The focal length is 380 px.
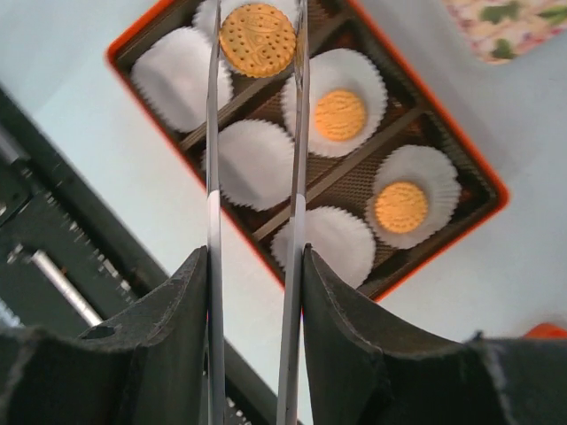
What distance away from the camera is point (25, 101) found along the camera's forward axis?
15.16 inches

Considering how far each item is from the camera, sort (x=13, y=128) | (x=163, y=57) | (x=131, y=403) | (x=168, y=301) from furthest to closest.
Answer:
(x=13, y=128) > (x=163, y=57) > (x=168, y=301) > (x=131, y=403)

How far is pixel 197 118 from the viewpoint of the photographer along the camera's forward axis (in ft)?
1.222

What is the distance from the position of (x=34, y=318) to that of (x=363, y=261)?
1.141ft

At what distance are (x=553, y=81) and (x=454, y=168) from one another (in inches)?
5.14

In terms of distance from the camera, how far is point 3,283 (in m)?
0.388

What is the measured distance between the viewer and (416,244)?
0.358m

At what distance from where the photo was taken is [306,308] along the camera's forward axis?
0.120 m

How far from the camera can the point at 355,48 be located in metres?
0.354

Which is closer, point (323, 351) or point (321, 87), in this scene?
point (323, 351)

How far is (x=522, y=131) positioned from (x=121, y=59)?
38.0 centimetres

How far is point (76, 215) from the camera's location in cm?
39.2

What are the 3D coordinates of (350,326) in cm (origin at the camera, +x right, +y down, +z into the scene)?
(1.3, 2.3, 7.7)

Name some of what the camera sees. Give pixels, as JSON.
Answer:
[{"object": "tan cookie", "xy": [258, 40]}]

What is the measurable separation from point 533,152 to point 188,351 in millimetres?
398

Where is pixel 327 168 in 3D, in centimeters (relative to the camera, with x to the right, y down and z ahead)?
(4.1, -4.2, 36.7)

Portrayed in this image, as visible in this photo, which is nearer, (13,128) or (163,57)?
(163,57)

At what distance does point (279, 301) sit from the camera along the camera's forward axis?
0.387m
